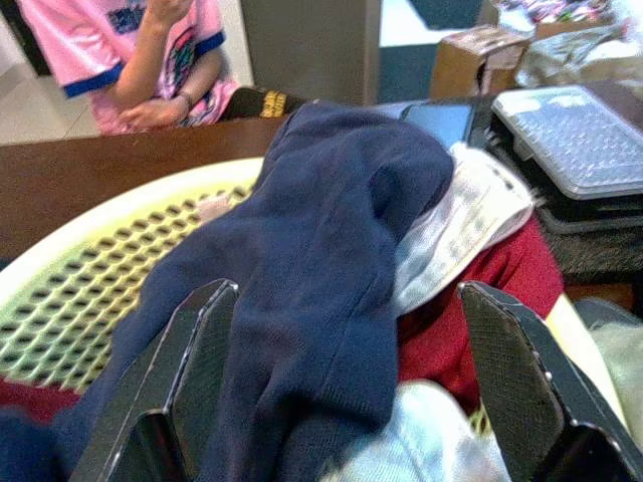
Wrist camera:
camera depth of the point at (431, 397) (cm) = 16.4
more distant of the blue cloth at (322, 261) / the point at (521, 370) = blue cloth at (322, 261)
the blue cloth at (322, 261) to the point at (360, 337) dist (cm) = 4.1
